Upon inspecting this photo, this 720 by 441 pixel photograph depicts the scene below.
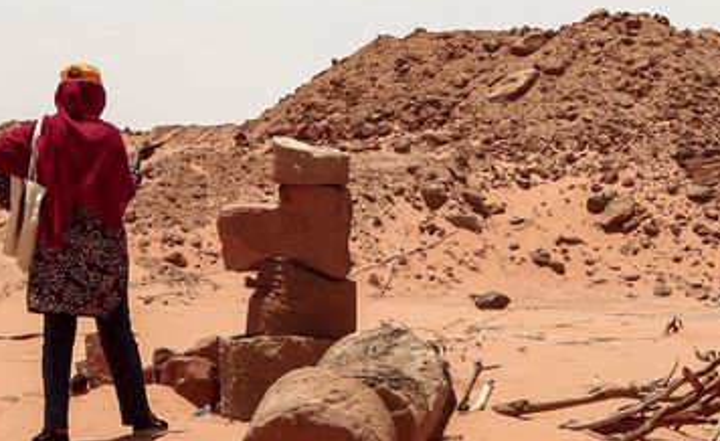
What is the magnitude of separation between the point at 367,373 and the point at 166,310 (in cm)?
870

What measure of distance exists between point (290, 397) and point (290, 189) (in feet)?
8.27

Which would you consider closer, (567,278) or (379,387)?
(379,387)

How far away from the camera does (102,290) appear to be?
8.58 m

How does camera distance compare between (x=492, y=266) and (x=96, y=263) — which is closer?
(x=96, y=263)

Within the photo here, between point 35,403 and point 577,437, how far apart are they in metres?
3.77

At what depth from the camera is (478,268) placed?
19.3m

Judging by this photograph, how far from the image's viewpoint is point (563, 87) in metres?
24.0

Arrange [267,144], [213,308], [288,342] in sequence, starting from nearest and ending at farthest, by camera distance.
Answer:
[288,342]
[213,308]
[267,144]

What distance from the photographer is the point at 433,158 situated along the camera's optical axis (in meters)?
22.1

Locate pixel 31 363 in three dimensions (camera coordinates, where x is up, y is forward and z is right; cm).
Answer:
(-114, 1246, -261)

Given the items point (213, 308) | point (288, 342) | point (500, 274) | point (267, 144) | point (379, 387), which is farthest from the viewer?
point (267, 144)

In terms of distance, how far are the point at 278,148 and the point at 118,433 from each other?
6.36ft

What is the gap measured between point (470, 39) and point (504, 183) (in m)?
5.51

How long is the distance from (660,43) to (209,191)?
26.1 feet

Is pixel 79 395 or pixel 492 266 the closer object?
pixel 79 395

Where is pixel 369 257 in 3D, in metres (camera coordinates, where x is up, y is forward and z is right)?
(-0.47, 19.20, 0.12)

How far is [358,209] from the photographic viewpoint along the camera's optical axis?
20.2 metres

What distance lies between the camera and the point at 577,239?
20.1m

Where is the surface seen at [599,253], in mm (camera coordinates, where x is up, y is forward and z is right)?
(-431, 19806, 3104)

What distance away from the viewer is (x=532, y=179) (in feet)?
71.2

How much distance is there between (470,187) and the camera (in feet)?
70.2

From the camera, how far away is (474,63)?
25.6 meters
